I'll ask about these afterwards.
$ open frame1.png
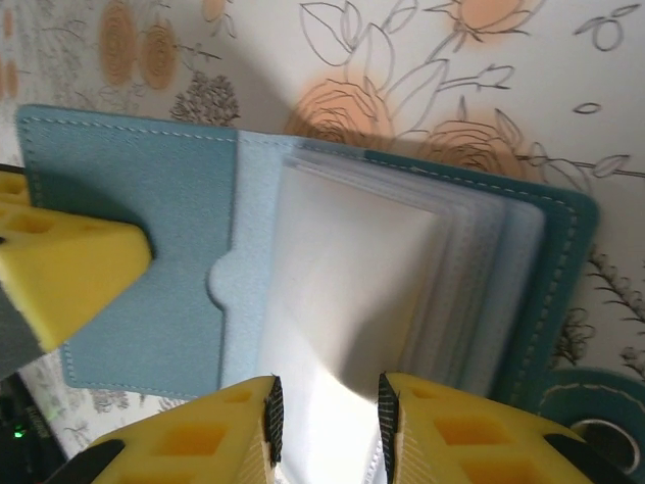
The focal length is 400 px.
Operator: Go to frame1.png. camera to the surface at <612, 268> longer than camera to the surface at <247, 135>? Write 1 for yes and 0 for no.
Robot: 0
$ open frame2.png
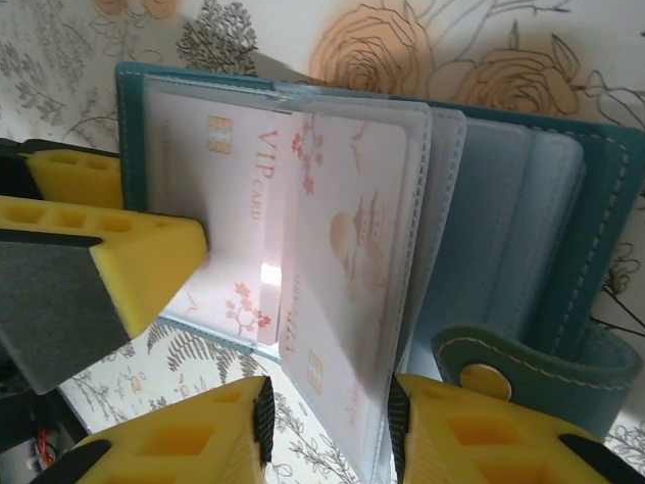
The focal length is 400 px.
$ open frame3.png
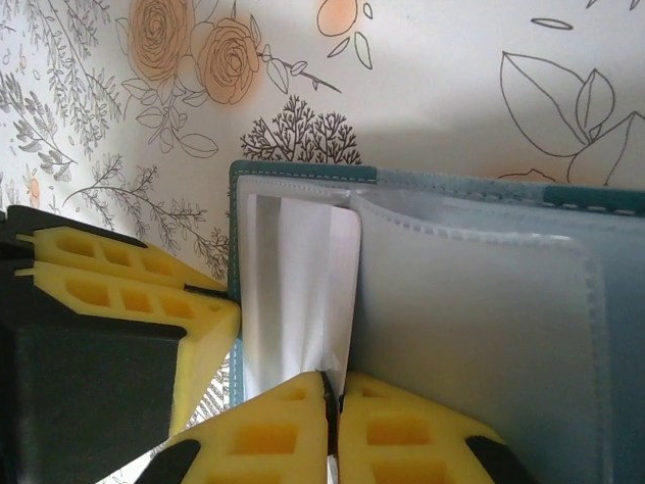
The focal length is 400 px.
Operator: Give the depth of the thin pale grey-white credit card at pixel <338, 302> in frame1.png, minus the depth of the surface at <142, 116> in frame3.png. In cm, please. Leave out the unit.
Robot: -6.1
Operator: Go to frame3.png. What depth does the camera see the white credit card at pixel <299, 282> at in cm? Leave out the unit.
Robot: 10.6
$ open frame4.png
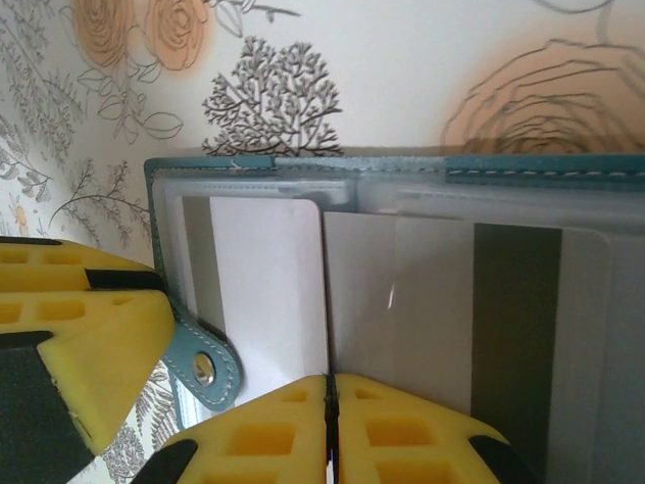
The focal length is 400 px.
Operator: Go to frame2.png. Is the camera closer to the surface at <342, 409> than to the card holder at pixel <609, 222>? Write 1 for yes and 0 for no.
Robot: 0
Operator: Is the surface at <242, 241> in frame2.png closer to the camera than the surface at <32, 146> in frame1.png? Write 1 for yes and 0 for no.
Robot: 0
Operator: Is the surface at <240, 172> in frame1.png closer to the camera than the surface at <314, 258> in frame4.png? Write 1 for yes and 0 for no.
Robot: 0
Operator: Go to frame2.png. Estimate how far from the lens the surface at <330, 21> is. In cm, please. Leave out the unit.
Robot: 11.6
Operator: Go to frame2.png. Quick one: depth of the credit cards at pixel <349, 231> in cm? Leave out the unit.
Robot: 9.5
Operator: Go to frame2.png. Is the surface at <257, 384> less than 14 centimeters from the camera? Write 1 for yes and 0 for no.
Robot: 1
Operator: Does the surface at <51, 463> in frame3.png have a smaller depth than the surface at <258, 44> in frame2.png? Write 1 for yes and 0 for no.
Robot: 1
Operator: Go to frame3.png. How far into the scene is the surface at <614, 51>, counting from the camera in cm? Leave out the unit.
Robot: 7.3
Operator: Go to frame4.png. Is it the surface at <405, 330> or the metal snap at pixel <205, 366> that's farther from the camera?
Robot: metal snap at pixel <205, 366>
